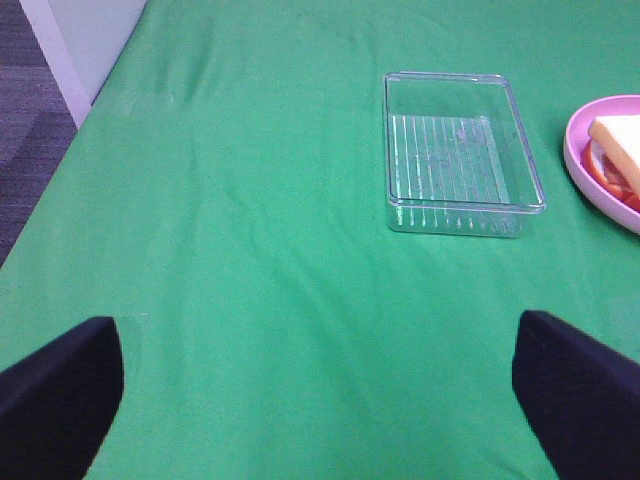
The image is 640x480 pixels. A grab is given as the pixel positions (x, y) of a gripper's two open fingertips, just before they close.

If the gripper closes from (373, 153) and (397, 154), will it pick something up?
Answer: Yes

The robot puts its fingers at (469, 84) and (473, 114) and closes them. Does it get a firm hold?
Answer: Yes

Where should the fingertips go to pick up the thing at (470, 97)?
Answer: [[363, 145], [406, 143]]

